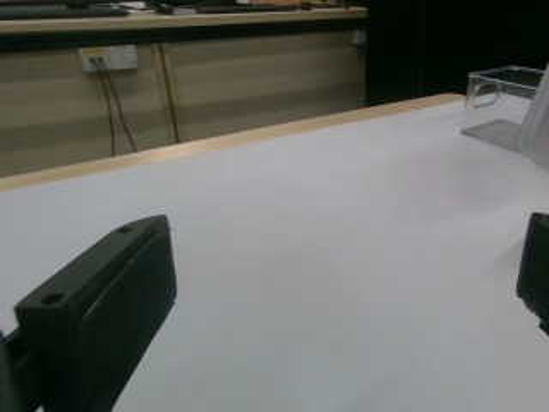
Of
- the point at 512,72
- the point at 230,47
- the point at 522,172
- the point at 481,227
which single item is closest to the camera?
the point at 481,227

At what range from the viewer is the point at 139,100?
1.398m

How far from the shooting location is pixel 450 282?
0.228 metres

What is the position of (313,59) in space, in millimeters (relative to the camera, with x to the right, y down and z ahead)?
(177, -663, 1671)

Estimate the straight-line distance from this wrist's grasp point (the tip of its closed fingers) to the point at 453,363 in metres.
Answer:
0.120

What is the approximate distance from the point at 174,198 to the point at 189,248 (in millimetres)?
79

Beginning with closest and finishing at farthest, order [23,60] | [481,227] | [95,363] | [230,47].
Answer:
[95,363]
[481,227]
[23,60]
[230,47]

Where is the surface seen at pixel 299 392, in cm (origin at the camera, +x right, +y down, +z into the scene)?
(1.2, 8.7, 17.4)

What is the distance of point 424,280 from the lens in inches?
9.12

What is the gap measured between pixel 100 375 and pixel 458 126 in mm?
517

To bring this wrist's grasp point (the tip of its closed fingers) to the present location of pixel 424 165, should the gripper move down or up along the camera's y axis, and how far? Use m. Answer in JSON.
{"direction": "up", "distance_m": 0.050}

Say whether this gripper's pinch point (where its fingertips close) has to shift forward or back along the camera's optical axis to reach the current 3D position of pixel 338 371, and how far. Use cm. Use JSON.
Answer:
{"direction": "forward", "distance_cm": 6.9}

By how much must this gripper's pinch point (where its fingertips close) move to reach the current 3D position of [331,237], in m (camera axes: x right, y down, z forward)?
(0.023, 0.016, 0.166)

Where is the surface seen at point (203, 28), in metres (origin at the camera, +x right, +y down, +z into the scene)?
(-0.251, -0.634, 1.354)

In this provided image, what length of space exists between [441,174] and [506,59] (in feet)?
3.172

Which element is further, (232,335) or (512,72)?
(512,72)

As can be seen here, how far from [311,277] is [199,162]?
213 millimetres

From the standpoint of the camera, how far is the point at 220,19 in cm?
135.5

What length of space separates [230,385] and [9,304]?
15.1 centimetres

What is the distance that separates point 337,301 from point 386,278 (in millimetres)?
39

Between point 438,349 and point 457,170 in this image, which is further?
point 457,170

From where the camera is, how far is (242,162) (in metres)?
0.401

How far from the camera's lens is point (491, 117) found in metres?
0.415

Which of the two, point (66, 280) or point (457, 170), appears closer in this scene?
point (66, 280)

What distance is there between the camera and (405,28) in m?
1.311

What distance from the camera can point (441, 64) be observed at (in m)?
1.280

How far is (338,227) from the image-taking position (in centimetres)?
28.8
